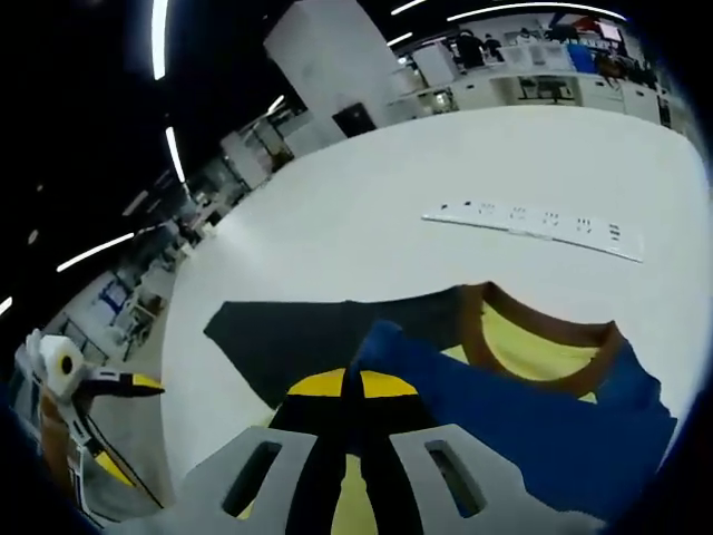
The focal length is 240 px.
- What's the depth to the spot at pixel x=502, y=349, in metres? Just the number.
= 0.139
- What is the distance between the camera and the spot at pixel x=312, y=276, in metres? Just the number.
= 0.345
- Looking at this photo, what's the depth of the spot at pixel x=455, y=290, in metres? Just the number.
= 0.191
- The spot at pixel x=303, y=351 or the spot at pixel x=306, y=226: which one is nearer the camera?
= spot at pixel x=303, y=351
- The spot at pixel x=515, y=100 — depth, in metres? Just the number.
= 1.633
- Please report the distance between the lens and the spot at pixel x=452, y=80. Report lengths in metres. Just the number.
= 1.458
